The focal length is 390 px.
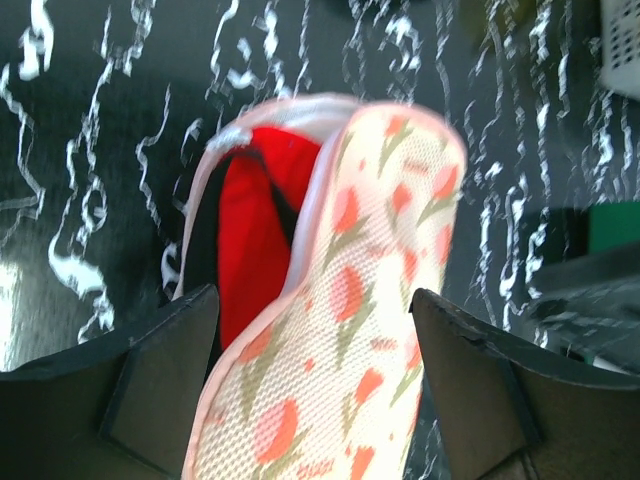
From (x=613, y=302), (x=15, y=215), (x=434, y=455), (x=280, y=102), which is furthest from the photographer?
(x=434, y=455)

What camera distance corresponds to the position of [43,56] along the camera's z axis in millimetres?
200

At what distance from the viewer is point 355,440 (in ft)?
0.69

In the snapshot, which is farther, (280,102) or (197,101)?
(280,102)

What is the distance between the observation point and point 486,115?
361mm

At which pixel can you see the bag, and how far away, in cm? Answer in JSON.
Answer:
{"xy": [370, 300], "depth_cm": 22.0}

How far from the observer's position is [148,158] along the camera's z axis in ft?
0.73

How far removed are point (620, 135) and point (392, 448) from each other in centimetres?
48.4

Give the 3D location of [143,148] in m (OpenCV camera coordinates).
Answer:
(-0.101, -0.054, 0.221)

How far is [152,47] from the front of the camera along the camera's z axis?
225 millimetres

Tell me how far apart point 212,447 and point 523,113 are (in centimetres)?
39.8

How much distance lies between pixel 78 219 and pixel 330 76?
189mm

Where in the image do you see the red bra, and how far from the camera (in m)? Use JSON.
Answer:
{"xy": [250, 231], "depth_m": 0.196}

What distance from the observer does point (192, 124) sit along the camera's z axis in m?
0.23

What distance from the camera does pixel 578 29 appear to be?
443 mm

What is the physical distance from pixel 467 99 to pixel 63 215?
1.068ft

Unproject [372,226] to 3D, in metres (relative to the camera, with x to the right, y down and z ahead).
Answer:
(0.030, -0.010, 0.230)

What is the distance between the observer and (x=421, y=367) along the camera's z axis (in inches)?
9.84

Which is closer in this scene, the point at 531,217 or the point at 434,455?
the point at 434,455
